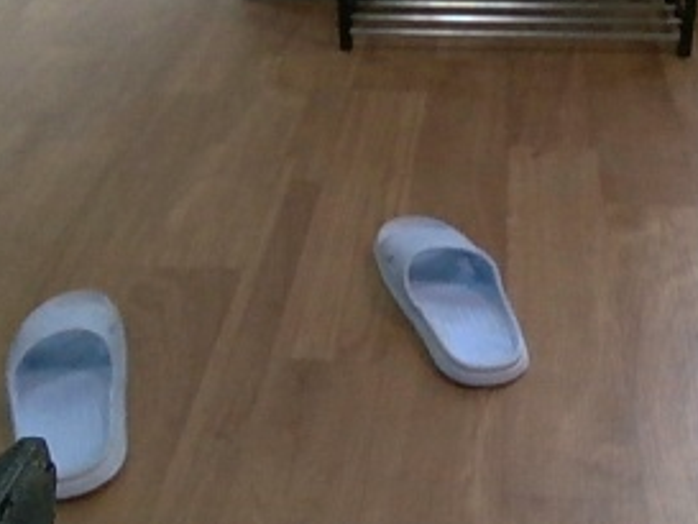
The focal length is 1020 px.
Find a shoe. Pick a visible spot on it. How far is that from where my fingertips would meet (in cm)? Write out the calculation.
Where the fingertips would meet: pixel (474, 476), depth ≈ 10.0 cm
Shoe: pixel (67, 361), depth ≈ 87.0 cm
Forward = object depth − fingertip depth = 87.0 − 10.0 = 77.0 cm
Right of the fingertips ≈ -28.7 cm
Down from the fingertips ≈ 7.5 cm
Straight-line distance = √(forward² + right² + down²) = √(77.0² + (-28.7)² + 7.5²) = 82.5 cm
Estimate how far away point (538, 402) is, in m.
0.867
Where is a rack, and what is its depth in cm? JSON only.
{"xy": [658, 16], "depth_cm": 162.4}
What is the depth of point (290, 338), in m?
0.944
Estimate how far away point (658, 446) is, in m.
0.821
